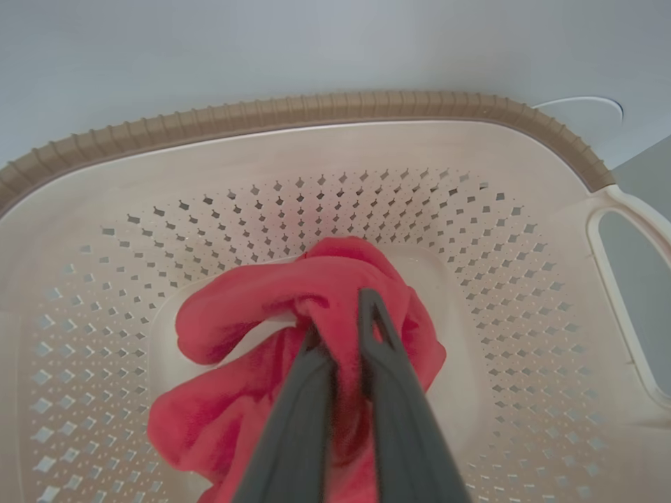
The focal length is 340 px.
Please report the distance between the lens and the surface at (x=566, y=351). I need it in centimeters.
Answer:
17.2 cm
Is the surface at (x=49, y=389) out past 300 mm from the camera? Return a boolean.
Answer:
False
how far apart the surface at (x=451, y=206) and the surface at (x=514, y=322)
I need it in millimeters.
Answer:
79 mm
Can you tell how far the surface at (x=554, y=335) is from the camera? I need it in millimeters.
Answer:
178 mm
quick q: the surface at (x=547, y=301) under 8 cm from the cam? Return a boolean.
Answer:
False
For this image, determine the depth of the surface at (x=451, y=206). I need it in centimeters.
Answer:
20.2 cm
